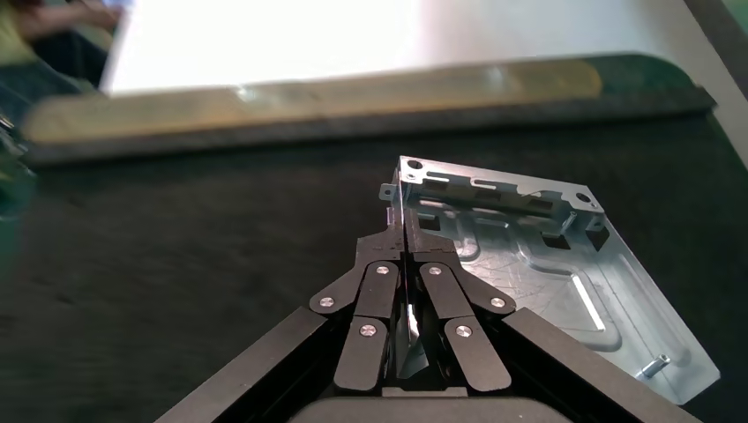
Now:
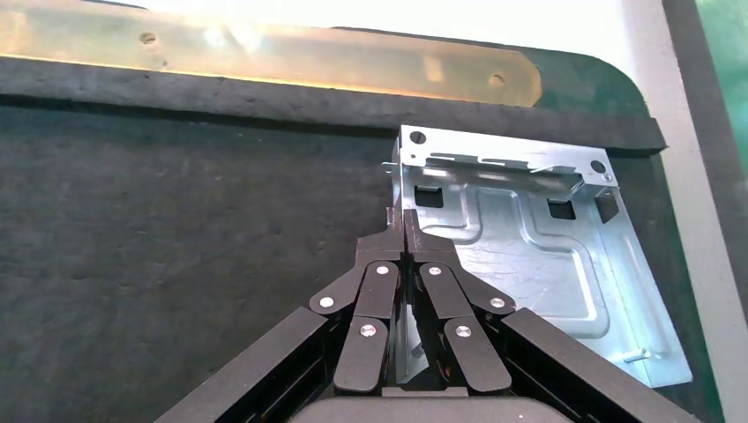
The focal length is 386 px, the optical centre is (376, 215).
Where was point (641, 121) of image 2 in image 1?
[690, 90]
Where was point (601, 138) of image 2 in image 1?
[658, 106]
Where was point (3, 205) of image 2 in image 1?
[254, 211]
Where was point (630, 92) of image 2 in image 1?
[675, 74]
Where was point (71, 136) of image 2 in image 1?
[283, 163]
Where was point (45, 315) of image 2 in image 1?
[295, 274]
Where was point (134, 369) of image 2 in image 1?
hidden
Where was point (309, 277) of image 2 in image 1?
hidden
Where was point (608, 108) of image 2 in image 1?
[658, 87]
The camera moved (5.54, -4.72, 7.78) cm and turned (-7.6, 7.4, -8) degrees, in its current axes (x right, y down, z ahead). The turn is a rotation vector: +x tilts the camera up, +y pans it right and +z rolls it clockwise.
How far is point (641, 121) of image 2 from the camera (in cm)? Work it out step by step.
Match in image 1: (690, 90)
Lens distortion: small
Corrected for the turn = (690, 90) rotated by (7.6, -7.4, 8) degrees = (642, 86)
Shift in y = 86 − 121 = -35 px
Pixels from centre = 86 − 215 = -129 px
Depth = (focal length × move down − pixels from centre × move ahead) / shift = (386 × (-4.72) − (-129) × 7.78) / (-35) = (-1821.92 − (-1003.62)) / (-35) = -818.3 / (-35) = 23.4 cm
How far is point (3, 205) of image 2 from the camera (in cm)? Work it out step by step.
Match in image 1: (254, 211)
Lens distortion: small
Corrected for the turn = (254, 211) rotated by (7.6, -7.4, 8) degrees = (200, 136)
Shift in x = 200 − 3 = 197 px
Pixels from centre = 200 − 376 = -176 px
Depth = (focal length × move right − pixels from centre × move ahead) / shift = (386 × 5.54 − (-176) × 7.78) / 197 = (2138.44 − (-1369.28)) / 197 = 3507.72 / 197 = 17.8 cm
